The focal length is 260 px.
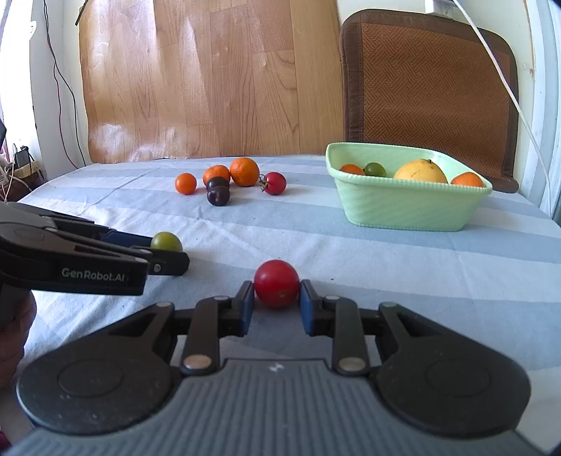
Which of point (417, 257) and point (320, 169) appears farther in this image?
point (320, 169)

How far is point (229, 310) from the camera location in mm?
98

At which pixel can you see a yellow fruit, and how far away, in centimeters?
(419, 171), 21.6 centimeters

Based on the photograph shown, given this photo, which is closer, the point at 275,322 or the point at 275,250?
the point at 275,322

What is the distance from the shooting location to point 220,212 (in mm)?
285

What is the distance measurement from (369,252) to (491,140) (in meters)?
0.436

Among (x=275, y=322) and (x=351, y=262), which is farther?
(x=351, y=262)

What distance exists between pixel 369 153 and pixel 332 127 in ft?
0.548

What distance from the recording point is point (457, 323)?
12.9 centimetres

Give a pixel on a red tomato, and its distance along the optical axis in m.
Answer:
(276,283), 0.136 m

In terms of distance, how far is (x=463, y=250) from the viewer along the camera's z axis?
0.193 metres

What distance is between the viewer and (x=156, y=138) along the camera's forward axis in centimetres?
60.3

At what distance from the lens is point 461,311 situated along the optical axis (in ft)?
0.448

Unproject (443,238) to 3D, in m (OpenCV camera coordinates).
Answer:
(0.162, 0.013, 0.212)

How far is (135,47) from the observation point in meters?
0.490

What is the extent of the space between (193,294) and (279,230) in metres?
0.104

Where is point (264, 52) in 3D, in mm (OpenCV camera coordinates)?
(-20, -347, 441)

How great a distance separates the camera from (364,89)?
0.414 m

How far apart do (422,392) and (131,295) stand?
0.435ft
